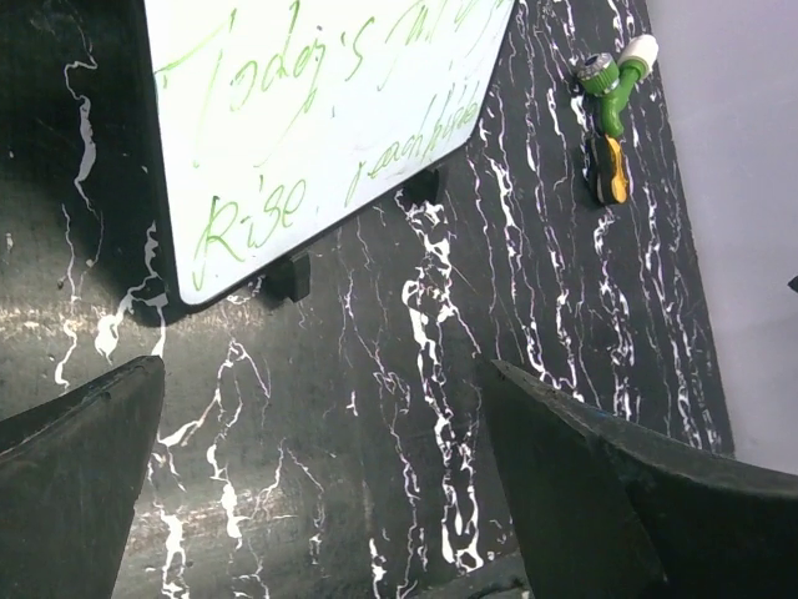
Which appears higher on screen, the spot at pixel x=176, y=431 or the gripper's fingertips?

the gripper's fingertips

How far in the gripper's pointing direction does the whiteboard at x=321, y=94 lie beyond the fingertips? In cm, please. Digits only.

16.4

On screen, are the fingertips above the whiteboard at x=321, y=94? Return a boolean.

false

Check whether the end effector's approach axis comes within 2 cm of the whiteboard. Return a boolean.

true

